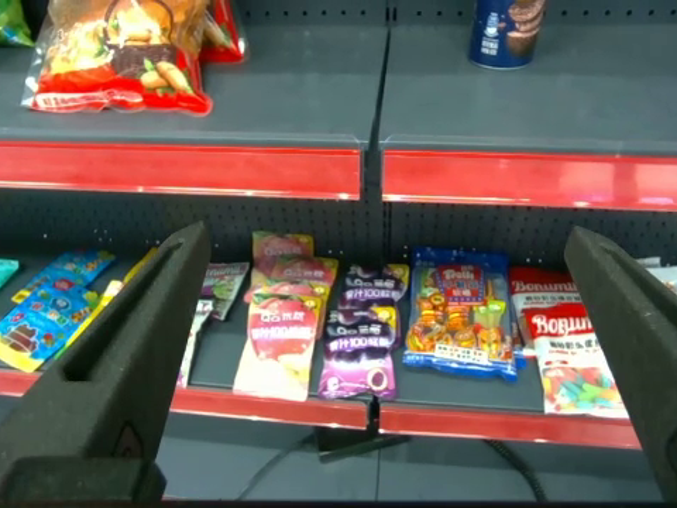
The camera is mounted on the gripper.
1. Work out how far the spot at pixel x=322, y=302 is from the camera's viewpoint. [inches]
28.7 in.
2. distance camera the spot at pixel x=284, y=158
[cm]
37.6 cm.
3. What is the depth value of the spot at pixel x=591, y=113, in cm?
38.6 cm.
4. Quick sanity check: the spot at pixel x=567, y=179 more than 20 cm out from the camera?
Yep.
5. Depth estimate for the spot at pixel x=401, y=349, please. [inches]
27.3 in.
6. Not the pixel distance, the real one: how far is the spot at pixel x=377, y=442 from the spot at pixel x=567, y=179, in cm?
75.3 cm.
